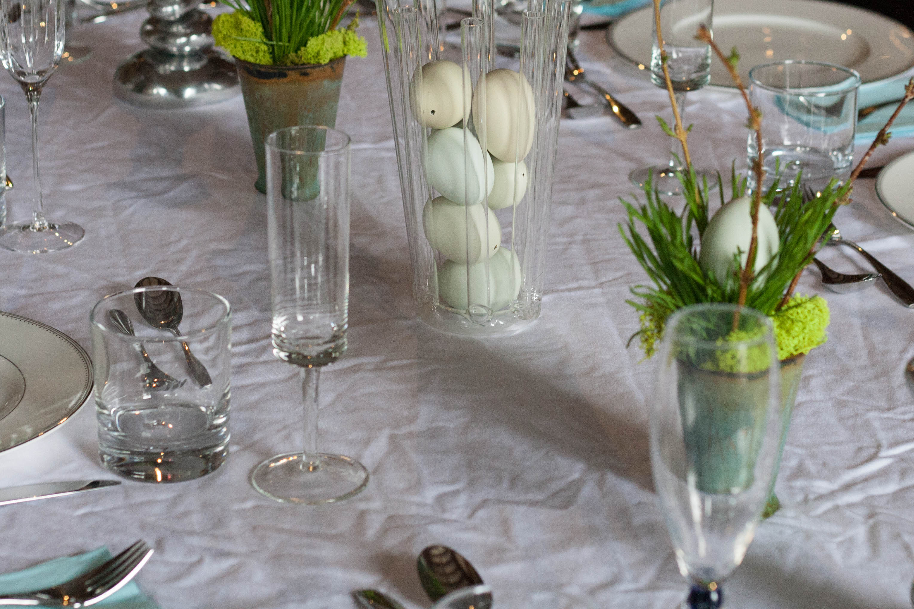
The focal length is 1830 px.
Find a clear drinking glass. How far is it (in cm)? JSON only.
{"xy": [310, 299], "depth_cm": 97.4}
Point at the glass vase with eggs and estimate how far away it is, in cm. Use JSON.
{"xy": [476, 155], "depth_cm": 107.5}
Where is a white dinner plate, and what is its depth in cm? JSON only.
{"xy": [788, 36], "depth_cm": 161.2}
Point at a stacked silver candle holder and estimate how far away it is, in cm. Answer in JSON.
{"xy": [173, 14], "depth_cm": 146.3}
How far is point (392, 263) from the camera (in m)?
1.21
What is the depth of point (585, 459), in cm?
101.1
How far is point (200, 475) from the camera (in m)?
0.99
